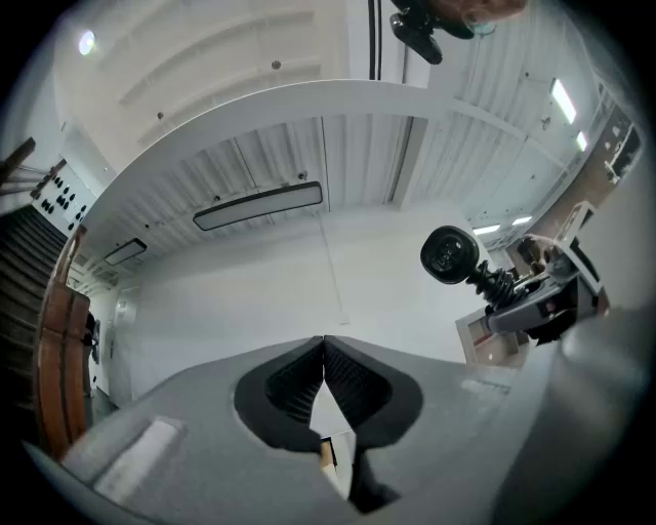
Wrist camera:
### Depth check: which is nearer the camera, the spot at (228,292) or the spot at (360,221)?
The spot at (228,292).

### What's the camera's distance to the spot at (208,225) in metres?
1.16 m.

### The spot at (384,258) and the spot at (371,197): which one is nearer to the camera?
The spot at (384,258).

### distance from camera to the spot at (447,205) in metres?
1.77 m.

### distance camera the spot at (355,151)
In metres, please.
1.20 m.

